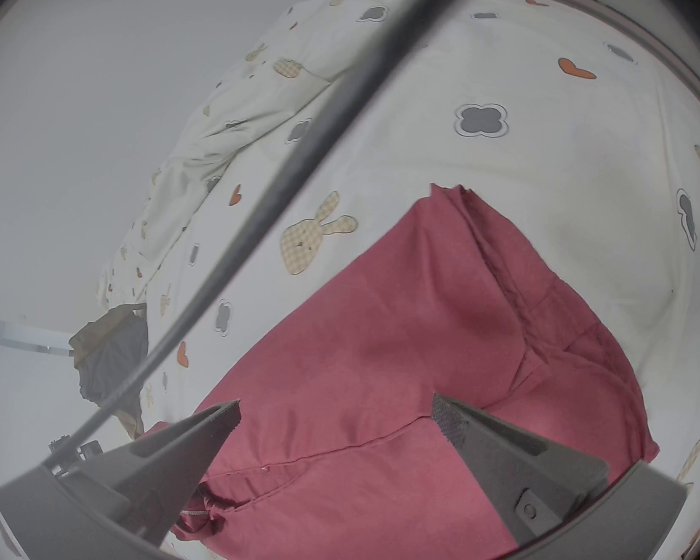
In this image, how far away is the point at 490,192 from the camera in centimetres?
12.7

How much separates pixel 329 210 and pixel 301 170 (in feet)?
0.272

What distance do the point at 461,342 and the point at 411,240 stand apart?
0.064 m

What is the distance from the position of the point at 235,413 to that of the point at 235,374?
111mm

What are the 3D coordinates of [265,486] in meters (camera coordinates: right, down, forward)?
(-0.078, 0.195, 0.145)

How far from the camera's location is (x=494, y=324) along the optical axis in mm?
94

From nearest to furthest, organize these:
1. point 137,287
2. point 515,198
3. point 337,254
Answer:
point 515,198
point 337,254
point 137,287

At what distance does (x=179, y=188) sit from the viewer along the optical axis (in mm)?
374

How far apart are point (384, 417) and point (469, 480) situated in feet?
0.188

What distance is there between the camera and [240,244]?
26.0cm

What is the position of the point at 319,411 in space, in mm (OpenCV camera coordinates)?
(-19, 86, 128)

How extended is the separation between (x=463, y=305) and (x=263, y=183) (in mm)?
279

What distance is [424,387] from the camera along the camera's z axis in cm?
10.2

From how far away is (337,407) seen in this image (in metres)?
0.123

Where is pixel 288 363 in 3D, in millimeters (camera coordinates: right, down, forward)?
(-45, 61, 150)

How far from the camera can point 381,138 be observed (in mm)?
184

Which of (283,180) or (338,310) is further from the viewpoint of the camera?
(283,180)

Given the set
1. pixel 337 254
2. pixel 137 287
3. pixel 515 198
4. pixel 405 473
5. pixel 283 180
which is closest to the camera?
pixel 405 473

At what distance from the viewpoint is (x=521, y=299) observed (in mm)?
92

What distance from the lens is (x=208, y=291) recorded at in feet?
0.921

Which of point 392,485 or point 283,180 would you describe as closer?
point 392,485

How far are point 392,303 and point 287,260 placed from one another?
4.77 inches

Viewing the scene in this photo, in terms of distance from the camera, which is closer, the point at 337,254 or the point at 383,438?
the point at 383,438
